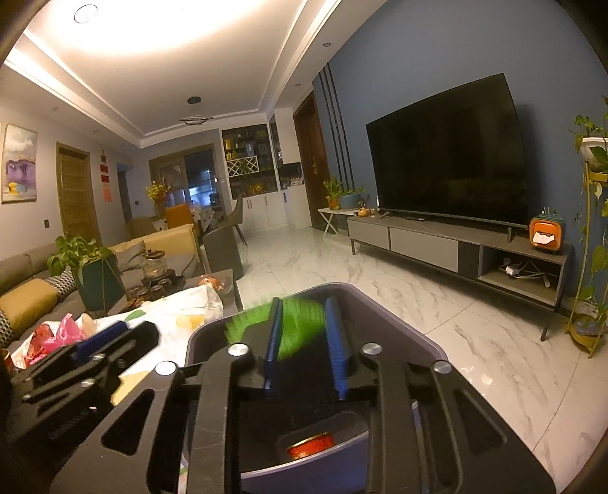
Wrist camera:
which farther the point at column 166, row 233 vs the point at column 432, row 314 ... point at column 166, row 233
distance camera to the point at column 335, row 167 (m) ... 3.09
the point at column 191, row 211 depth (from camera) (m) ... 3.06
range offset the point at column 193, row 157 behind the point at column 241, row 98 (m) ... 0.83
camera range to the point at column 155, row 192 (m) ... 3.09
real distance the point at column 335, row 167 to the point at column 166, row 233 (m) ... 2.30
